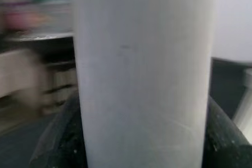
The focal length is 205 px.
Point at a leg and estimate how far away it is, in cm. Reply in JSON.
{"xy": [142, 72], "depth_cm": 5.0}
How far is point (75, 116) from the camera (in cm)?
6.3
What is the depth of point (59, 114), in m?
0.066
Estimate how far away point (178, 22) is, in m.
0.050
